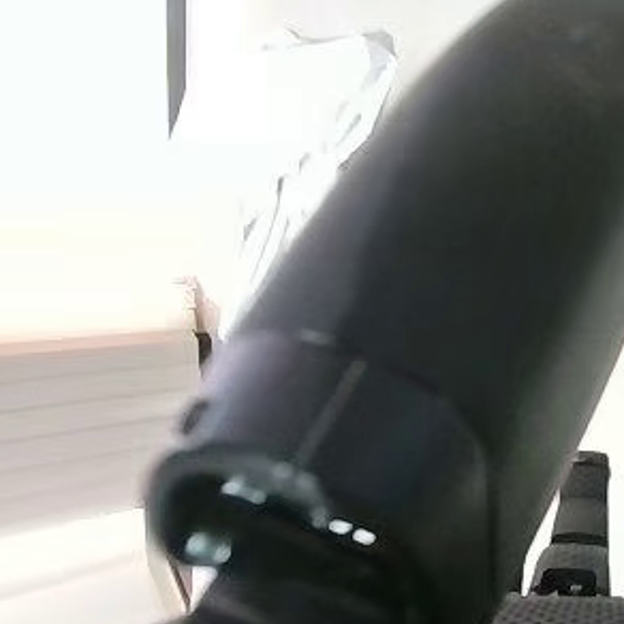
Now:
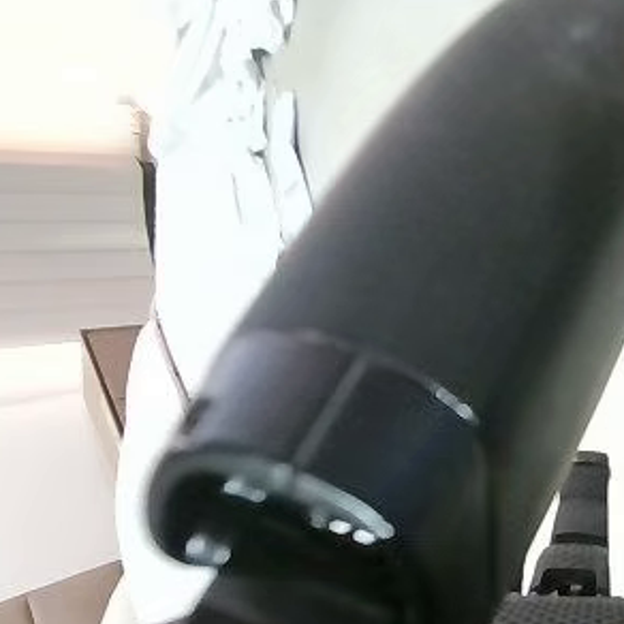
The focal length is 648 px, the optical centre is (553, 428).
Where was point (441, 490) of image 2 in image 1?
on the gripper
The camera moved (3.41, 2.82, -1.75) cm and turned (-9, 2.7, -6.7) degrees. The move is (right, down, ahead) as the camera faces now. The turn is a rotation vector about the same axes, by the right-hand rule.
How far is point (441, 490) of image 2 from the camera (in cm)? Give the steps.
In image 1: it moves with the camera, so can't triangulate
Estimated depth ≈ 5.3 cm
